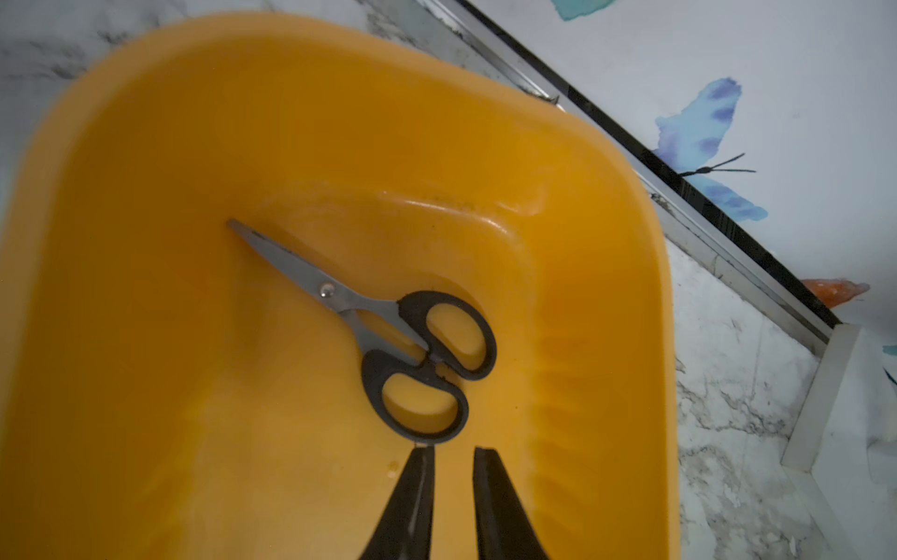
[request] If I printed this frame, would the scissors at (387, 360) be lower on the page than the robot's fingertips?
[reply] No.
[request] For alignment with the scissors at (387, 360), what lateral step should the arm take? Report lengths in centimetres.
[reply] It comes to 2.7 centimetres left.
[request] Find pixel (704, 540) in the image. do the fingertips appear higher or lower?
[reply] The fingertips are higher in the image.
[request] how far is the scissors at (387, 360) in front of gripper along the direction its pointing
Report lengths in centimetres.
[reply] 4.3 centimetres in the pointing direction.
